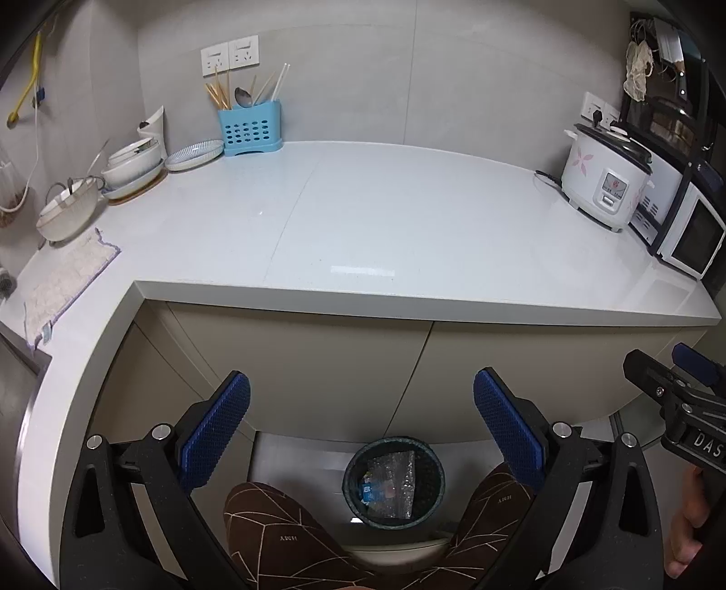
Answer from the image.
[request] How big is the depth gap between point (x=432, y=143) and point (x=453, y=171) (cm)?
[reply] 9.8 centimeters.
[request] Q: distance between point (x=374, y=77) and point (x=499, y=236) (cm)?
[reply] 49.4 centimeters.
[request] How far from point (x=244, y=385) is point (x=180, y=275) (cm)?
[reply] 27.3 centimeters.
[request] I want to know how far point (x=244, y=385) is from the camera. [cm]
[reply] 10.5 centimeters.
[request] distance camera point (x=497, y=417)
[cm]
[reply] 8.8 centimeters.
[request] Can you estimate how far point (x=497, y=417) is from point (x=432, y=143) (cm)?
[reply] 73.2 centimeters.
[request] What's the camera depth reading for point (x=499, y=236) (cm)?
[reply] 38.1 centimeters.
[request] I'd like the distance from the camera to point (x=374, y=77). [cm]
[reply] 52.0 centimeters.
